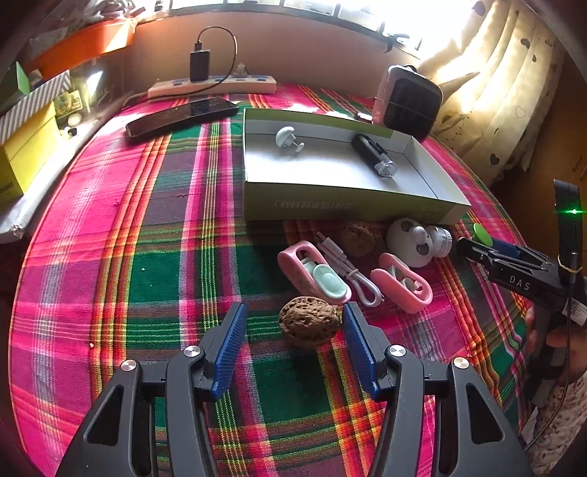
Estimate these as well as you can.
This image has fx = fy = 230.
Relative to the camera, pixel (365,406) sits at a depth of 10.4 cm.
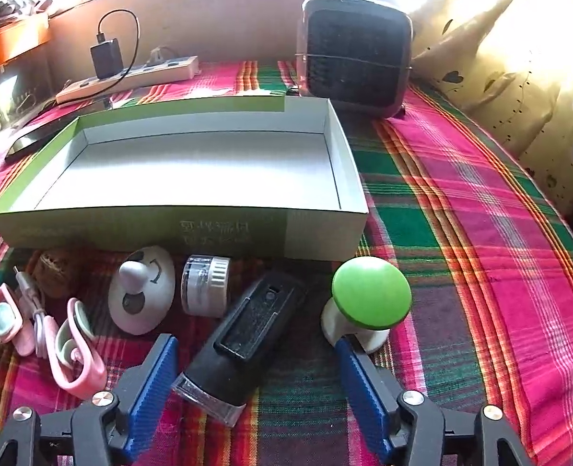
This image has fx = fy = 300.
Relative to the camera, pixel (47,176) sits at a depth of 18.9 cm.
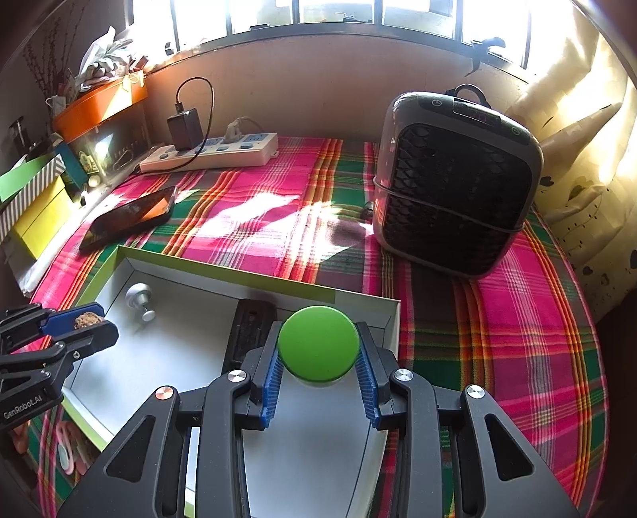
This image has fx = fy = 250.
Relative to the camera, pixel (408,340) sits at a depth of 15.4 cm.
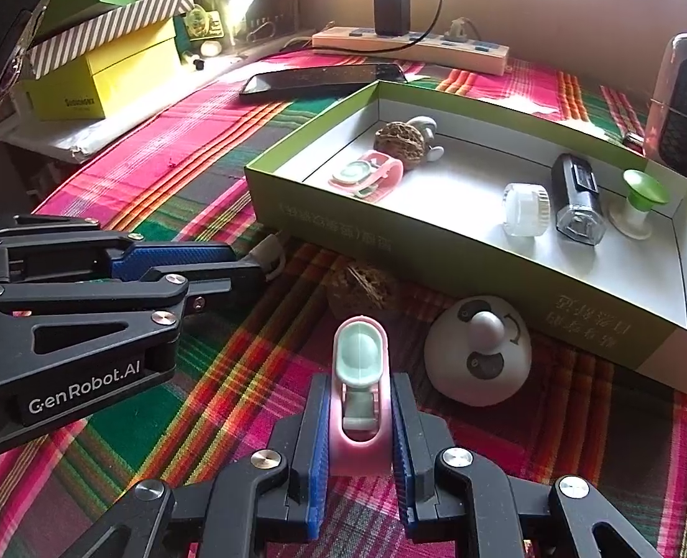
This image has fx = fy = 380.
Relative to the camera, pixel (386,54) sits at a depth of 42.0 cm.
